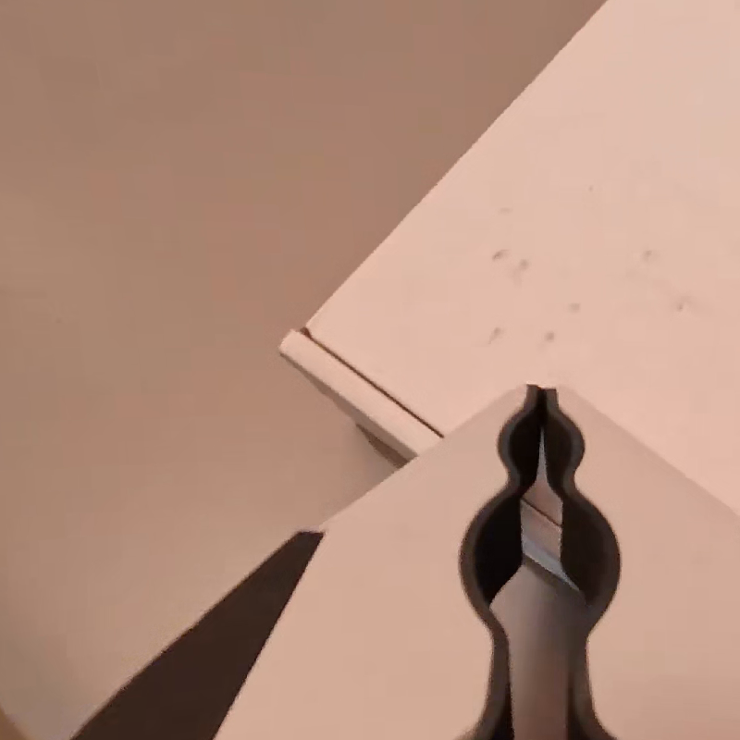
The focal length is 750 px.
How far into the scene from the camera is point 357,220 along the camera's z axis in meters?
0.245

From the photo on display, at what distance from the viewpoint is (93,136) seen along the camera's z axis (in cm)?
27.5

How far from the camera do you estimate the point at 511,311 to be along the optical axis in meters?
0.158

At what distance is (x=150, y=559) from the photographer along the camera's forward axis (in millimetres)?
208

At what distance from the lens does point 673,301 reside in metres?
0.149

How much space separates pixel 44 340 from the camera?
0.800 feet

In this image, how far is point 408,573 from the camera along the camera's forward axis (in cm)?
8.9
